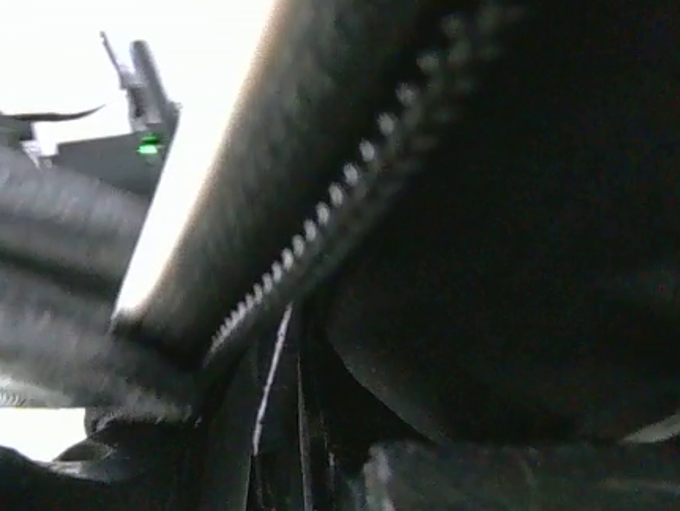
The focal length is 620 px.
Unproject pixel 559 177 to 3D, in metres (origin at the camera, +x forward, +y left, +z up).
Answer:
(0.072, -0.025, 0.009)

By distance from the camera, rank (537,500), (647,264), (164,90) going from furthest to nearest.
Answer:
(164,90), (647,264), (537,500)

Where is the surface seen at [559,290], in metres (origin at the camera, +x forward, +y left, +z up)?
(0.085, -0.029, -0.005)

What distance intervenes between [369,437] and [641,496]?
0.165ft

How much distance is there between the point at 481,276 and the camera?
8.7 centimetres

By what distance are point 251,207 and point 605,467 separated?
3.0cm

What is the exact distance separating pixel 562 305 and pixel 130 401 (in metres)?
0.060

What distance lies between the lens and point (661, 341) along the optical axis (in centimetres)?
8.4

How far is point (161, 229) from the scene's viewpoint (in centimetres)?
4.8

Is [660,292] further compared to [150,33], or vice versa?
[150,33]

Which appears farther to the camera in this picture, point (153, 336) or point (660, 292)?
point (660, 292)

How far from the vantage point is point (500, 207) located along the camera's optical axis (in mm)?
77

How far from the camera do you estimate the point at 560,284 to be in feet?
0.275

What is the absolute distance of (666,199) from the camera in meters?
0.071

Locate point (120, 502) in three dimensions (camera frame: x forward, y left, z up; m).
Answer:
(0.044, 0.016, -0.018)

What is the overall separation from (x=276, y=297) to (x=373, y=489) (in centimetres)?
2.5

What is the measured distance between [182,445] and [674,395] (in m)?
0.066

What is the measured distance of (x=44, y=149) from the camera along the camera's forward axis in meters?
0.322

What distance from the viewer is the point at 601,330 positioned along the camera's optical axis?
0.285ft

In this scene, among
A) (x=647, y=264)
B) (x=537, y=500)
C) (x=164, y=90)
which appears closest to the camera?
(x=537, y=500)

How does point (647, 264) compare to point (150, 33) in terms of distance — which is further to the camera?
point (150, 33)

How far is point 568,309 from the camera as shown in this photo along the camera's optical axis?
86mm

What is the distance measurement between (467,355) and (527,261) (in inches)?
0.91
